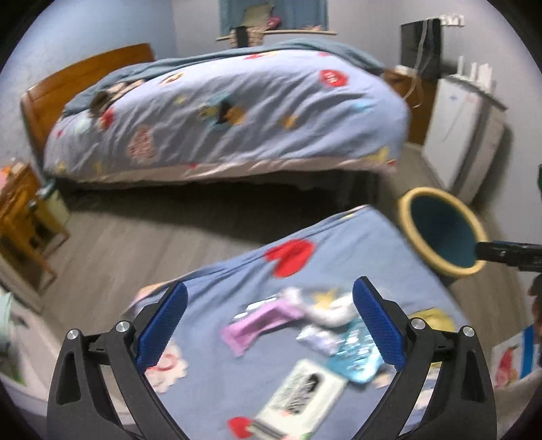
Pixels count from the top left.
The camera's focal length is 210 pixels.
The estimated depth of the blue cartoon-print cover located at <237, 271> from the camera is 336 mm.
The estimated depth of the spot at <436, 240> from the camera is 480 mm.
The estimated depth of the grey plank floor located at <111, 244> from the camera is 709 mm.
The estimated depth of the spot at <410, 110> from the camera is 1011 mm.
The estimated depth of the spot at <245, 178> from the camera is 645 mm.
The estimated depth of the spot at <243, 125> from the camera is 513 mm.
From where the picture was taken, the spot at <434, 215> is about 448 mm away.
